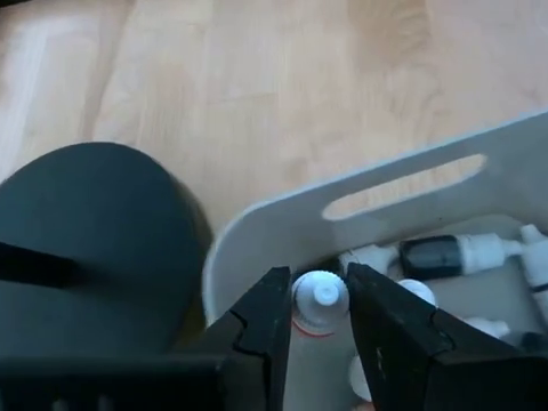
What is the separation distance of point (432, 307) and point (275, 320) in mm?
33

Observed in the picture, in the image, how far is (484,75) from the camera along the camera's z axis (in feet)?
0.647

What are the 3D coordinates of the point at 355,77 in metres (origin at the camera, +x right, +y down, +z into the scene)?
(0.048, -0.076, 0.217)

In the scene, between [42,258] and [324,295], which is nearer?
[324,295]

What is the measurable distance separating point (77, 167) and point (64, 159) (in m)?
0.012

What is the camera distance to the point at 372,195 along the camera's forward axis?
0.616 ft

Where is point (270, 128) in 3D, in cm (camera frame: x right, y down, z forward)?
(-0.2, -4.5, 22.0)

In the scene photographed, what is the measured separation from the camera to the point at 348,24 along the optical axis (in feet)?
0.760

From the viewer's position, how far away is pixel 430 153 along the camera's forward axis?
107 mm

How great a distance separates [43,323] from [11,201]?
78 millimetres

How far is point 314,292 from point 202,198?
13.2 centimetres

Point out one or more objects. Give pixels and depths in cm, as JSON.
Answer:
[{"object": "white-capped food coloring bottle", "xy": [319, 299], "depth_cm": 9.6}]

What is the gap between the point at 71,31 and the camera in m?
0.298

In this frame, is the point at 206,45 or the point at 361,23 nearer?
the point at 361,23

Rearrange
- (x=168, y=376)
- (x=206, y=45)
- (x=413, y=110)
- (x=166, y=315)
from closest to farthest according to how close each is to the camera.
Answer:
1. (x=168, y=376)
2. (x=166, y=315)
3. (x=413, y=110)
4. (x=206, y=45)

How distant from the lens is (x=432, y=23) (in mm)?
217

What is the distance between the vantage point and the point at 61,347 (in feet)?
0.578

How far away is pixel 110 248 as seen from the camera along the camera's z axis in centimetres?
18.7
